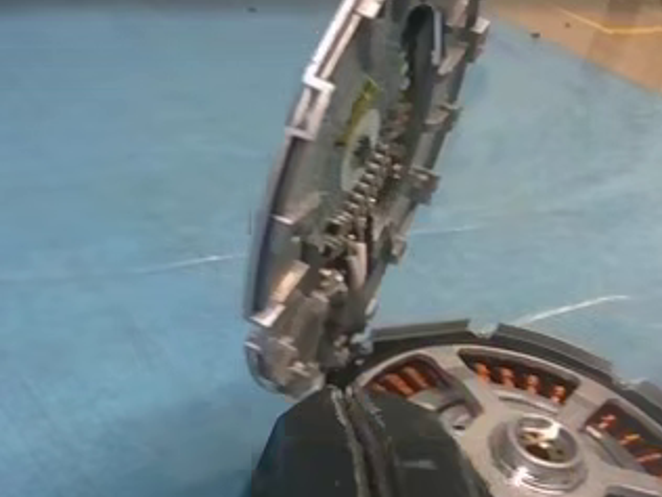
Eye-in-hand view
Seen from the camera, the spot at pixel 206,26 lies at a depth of 0.507 m.
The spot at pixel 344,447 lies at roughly 0.079 m from the camera.
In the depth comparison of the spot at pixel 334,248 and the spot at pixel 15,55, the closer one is the spot at pixel 334,248.
